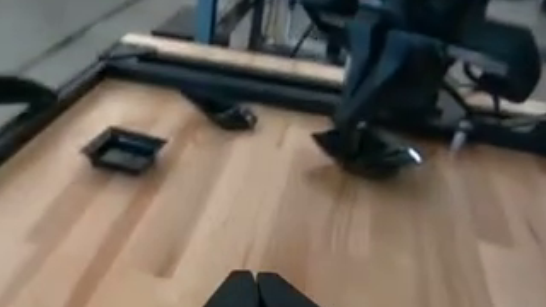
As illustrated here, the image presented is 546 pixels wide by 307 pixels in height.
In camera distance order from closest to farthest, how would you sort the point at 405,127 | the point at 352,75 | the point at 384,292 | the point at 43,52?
the point at 384,292 < the point at 352,75 < the point at 405,127 < the point at 43,52

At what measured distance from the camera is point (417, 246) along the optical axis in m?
0.455

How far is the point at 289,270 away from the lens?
15.81 inches

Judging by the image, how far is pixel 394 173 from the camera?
0.562m

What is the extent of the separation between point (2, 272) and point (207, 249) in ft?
0.476

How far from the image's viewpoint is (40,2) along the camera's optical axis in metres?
4.168

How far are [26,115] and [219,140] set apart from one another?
0.193m

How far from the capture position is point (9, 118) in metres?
0.525

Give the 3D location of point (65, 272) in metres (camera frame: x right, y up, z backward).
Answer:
(-0.142, -0.081, -0.360)

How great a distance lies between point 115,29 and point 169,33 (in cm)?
180.6

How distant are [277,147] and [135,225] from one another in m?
0.203

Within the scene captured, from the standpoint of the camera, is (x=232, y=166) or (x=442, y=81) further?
(x=232, y=166)

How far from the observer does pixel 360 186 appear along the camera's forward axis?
0.529 meters

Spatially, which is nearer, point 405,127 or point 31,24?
point 405,127

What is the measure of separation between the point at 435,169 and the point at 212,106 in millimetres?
247

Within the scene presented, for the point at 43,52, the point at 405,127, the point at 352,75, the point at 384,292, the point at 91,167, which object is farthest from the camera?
the point at 43,52

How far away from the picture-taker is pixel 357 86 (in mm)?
434

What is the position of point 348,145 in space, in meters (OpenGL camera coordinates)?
(0.073, 0.006, -0.561)

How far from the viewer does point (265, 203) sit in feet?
1.564

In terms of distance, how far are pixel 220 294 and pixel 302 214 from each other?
0.382 metres

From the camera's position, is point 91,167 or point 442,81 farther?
point 91,167

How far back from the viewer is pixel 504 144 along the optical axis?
65.5 cm

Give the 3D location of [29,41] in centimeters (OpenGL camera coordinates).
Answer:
(-153.4, 70.6, -340.4)
